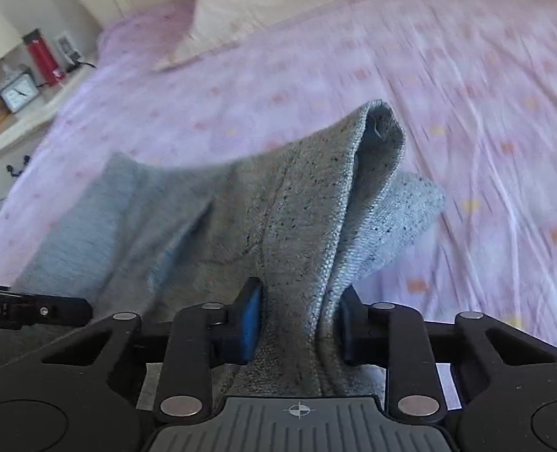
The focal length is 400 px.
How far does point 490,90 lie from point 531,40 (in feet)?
0.374

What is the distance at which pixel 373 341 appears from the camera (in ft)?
0.290

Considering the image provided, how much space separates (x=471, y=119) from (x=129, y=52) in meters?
0.842

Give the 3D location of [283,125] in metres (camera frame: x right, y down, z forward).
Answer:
(0.004, -0.090, 0.354)

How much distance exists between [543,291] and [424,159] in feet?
0.415

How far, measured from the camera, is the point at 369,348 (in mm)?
90

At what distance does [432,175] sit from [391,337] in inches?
7.42

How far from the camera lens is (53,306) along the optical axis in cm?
18.6

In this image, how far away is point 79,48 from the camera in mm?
1112

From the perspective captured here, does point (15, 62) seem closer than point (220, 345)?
No

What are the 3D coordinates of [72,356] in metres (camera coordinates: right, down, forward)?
(-0.044, 0.028, 0.074)

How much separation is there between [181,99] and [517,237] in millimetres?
431

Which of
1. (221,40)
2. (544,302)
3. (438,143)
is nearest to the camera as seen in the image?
(544,302)

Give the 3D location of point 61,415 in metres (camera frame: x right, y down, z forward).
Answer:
(-0.035, 0.031, 0.053)

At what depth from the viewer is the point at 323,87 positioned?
0.378 metres

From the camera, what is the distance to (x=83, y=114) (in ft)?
2.129

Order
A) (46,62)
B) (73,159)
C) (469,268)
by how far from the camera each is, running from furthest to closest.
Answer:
(46,62) → (73,159) → (469,268)

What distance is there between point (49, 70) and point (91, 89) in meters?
0.367

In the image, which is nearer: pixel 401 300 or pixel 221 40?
pixel 401 300

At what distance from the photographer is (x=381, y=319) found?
0.306ft

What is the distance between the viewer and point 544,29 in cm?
31.9

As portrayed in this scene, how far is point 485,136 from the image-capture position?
25.0cm
